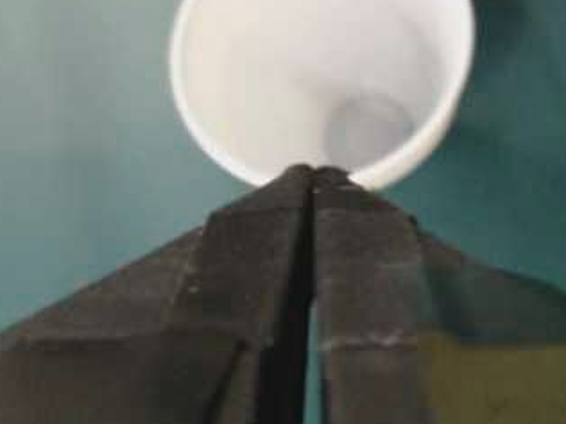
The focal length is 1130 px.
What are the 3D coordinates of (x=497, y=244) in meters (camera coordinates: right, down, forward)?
(0.064, 0.010, 0.332)

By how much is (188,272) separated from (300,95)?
264mm

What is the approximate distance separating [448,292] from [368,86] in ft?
0.920

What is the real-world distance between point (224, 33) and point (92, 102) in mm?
84

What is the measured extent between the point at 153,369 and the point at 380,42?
0.923 feet

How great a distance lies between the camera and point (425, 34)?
314mm

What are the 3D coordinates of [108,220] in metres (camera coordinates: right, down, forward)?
(-0.056, 0.003, 0.366)

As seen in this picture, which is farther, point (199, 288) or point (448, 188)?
point (448, 188)

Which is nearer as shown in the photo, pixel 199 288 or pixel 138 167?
pixel 199 288

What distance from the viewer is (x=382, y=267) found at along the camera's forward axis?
8.5cm

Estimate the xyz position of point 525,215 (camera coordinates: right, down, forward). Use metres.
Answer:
(0.072, 0.001, 0.333)

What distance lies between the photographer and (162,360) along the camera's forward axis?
0.219ft

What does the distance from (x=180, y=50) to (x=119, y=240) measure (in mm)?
88

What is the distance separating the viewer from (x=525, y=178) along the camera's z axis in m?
0.336

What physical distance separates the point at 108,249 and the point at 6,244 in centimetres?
3.6

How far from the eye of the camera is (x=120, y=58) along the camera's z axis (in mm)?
381

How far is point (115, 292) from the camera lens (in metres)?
0.082

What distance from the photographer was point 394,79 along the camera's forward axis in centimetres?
34.7

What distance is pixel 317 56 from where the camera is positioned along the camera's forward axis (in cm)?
34.2

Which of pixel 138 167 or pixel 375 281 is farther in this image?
pixel 138 167

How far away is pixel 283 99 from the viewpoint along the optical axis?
1.114 ft
